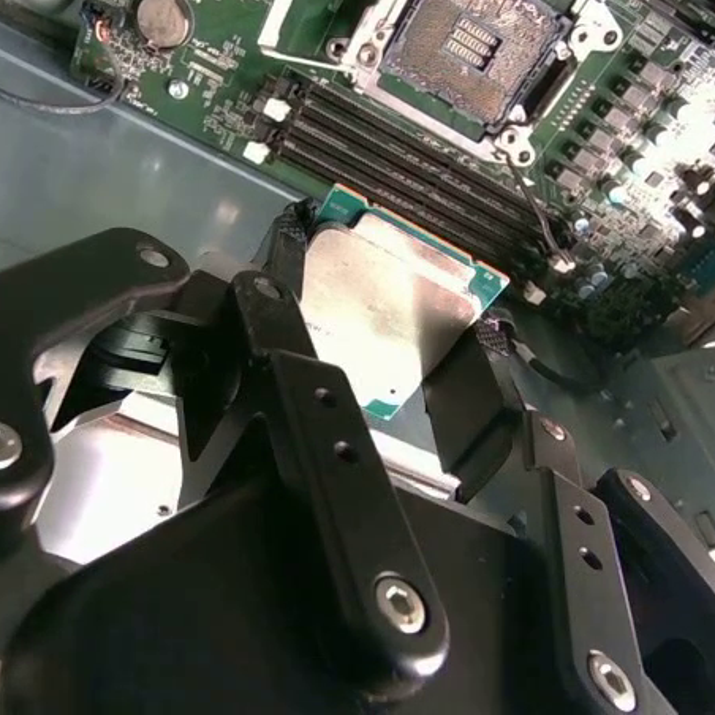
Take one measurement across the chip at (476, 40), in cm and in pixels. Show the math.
Real size ≈ 5.9 cm
Edge pixels: (411, 5), (537, 74)
Size in pixels = √((537 − 411)² + (74 − 5)²) = 144 px
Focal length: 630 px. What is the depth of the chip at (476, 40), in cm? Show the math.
Depth = focal length × real size / size in pixels = 630 × 5.9 / 144 = 25.8 cm
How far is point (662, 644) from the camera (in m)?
0.097
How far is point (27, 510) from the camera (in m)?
0.062
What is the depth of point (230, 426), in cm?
9.8
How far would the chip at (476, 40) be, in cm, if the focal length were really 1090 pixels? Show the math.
Depth = focal length × real size / size in pixels = 1090 × 5.9 / 144 = 44.7 cm
